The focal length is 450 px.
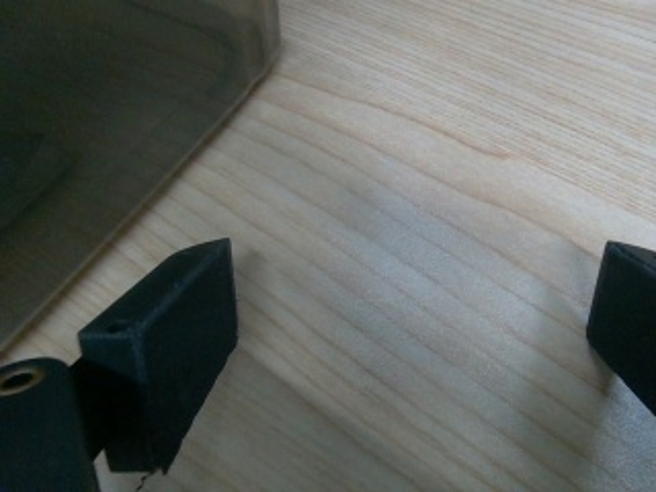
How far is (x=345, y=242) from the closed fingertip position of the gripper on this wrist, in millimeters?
16

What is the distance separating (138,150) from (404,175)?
7.5 cm

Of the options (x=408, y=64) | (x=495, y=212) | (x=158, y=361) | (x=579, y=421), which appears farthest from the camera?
(x=408, y=64)

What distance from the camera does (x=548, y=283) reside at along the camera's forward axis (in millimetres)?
102

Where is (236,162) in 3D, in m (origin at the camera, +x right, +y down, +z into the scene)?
(-0.025, -0.023, 0.126)

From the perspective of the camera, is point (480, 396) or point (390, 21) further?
point (390, 21)

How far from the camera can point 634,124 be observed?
121 mm

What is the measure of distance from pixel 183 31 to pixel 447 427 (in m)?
0.146

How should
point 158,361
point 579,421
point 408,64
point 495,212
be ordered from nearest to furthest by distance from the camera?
point 158,361, point 579,421, point 495,212, point 408,64

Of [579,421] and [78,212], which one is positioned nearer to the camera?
[579,421]

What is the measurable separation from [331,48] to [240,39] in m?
0.030

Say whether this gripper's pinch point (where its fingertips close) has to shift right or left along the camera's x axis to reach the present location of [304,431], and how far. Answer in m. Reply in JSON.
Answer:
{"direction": "left", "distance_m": 0.024}

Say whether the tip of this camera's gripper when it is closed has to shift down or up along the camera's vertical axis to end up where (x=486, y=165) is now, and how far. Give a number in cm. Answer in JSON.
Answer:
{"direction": "up", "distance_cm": 2.9}

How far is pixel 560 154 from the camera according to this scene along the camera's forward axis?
119 millimetres

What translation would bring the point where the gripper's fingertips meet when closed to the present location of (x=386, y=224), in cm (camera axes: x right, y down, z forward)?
(-0.4, -1.2, 0.2)

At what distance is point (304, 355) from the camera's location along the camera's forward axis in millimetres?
99

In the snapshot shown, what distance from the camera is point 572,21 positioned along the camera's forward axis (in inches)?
5.65

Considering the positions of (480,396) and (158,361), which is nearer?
(158,361)

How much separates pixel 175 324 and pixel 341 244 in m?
0.051

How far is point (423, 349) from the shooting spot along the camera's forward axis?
9.8cm

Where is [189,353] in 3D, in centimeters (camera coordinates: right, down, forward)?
(-2.2, 1.8, 7.5)

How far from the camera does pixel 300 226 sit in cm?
11.5

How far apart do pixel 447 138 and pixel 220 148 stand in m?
0.065

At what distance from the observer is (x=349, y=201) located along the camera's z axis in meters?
0.117

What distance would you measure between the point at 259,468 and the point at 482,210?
3.11 inches

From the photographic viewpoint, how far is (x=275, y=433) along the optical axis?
0.304 ft

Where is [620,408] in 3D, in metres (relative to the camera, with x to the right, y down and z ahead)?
(0.061, 0.034, 0.088)
